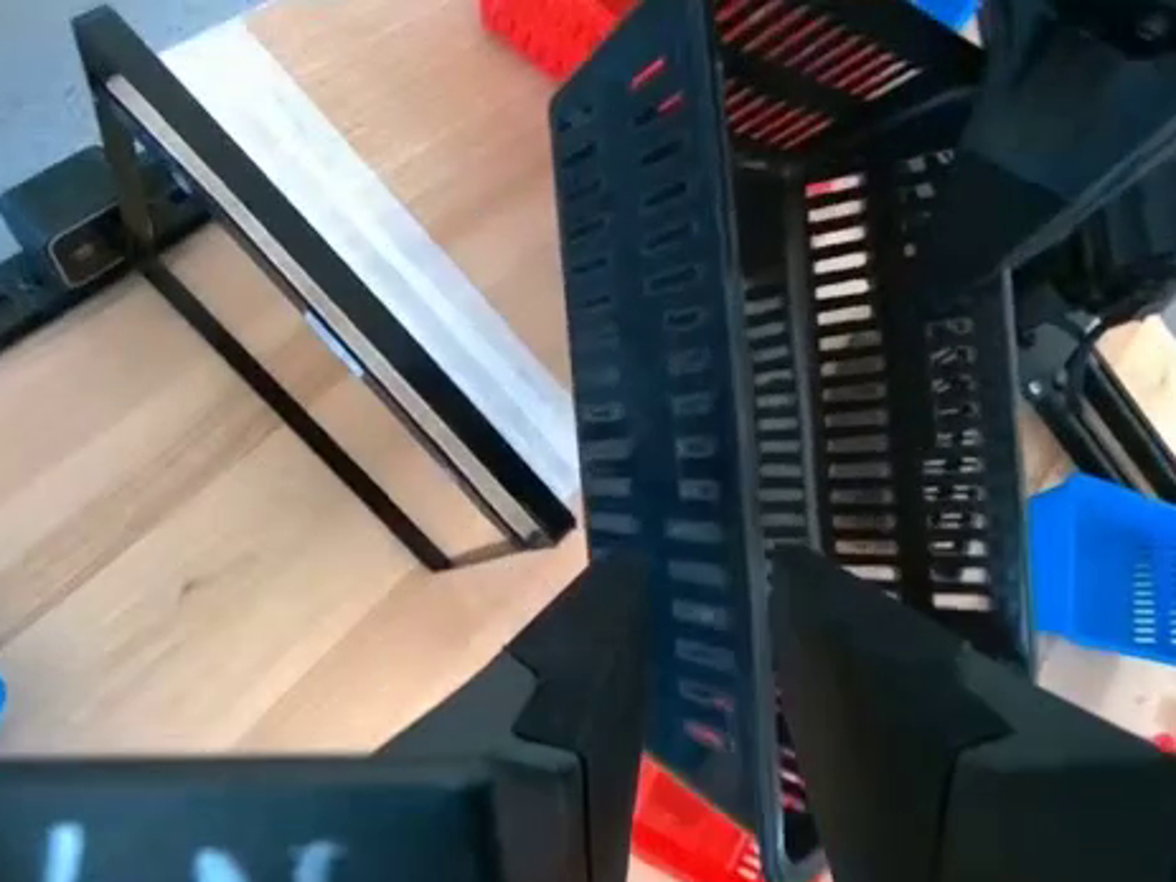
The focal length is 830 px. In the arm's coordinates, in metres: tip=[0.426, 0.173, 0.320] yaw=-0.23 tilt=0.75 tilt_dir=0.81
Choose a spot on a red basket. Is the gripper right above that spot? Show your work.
Red basket: pixel (692, 840)
Going straight down, the gripper lands at: (367, 654)
Error right in the image ≈ 0.158 m
Error up in the image ≈ -0.087 m
Image right, in the arm's axes = (cos(yaw), sin(yaw)) = (cos(-0.23), sin(-0.23)) = (0.974, -0.228)
Image up, in the arm's axes = (-sin(yaw), cos(yaw)) = (0.228, 0.974)
Move = error right × image right + error up × image up = 0.158 × (0.974, -0.228) + (-0.087) × (0.228, 0.974) = (0.134, -0.121) m
Goal = tip + move = (0.426, 0.173) + (0.134, -0.121) = (0.560, 0.052) m
Length of the move = √(0.134² + (-0.121)²) = 0.181 m
Lined up (within 0.02 m)? 0.181 ≥ 0.02, so no
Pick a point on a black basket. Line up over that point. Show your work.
Black basket: pixel (798, 407)
Going straight down, the gripper lands at: (367, 654)
Error right in the image ≈ 0.075 m
Error up in the image ≈ 0.061 m
Image right, in the arm's axes = (cos(yaw), sin(yaw)) = (cos(-0.23), sin(-0.23)) = (0.974, -0.228)
Image up, in the arm's axes = (-sin(yaw), cos(yaw)) = (0.228, 0.974)
Move = error right × image right + error up × image up = 0.075 × (0.974, -0.228) + 0.061 × (0.228, 0.974) = (0.087, 0.042) m
Goal = tip + move = (0.426, 0.173) + (0.087, 0.042) = (0.513, 0.215) m
Length of the move = √(0.087² + 0.042²) = 0.097 m
Lined up before the move (within 0.02 m)? 0.097 ≥ 0.02, so no
